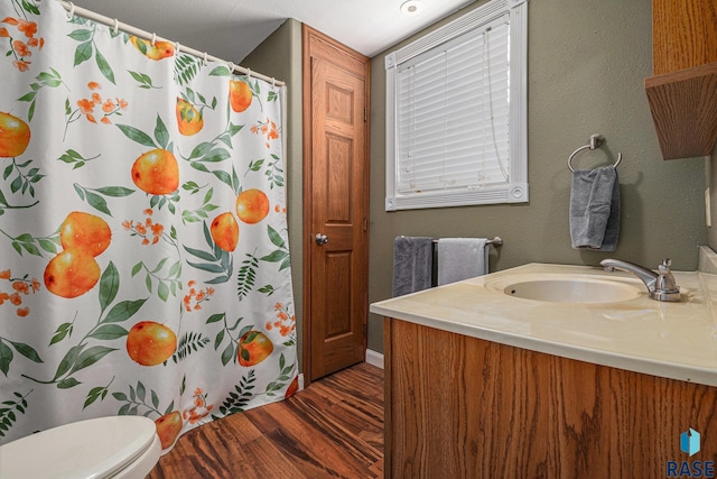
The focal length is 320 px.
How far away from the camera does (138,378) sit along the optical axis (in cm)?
129

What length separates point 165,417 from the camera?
4.40 feet

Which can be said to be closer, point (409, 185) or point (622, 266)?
point (622, 266)

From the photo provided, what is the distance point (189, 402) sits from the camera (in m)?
1.48

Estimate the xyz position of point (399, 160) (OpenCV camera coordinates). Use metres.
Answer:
(0.27, -0.51, 2.06)

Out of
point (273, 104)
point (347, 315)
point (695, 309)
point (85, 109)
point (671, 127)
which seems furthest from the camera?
point (347, 315)

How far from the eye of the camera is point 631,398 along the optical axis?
45 cm

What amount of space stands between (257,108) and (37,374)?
1439 millimetres

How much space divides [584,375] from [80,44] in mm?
1829

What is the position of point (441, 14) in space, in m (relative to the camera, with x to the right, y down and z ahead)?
(0.47, -1.27, 1.78)

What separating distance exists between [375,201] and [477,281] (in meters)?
1.25

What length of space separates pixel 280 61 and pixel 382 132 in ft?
2.52

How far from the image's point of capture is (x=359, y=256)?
7.25 ft

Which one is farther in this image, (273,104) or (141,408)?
(273,104)

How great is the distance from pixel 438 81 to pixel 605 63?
2.63 feet

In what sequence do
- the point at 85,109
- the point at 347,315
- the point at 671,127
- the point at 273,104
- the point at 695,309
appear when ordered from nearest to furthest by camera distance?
the point at 695,309
the point at 671,127
the point at 85,109
the point at 273,104
the point at 347,315

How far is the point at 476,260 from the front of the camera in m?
1.59

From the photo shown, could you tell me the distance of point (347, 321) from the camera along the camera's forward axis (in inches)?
84.4

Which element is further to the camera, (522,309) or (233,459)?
(233,459)

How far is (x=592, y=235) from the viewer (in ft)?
4.08

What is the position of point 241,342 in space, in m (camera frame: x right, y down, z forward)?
(-0.61, 0.54, 1.65)

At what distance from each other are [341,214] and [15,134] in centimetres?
148

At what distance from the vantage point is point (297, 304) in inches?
73.9
